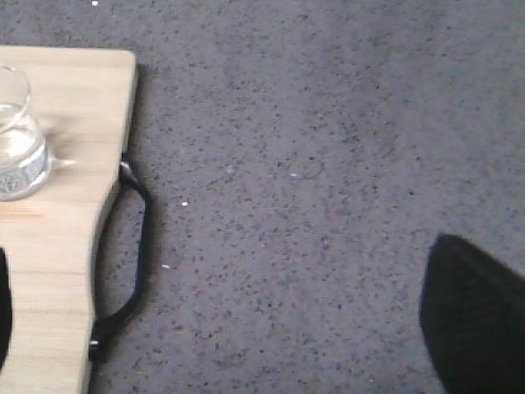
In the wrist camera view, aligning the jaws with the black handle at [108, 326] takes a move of 54 mm to the left and 124 mm down.
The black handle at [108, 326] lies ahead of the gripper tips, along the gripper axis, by 139 mm.
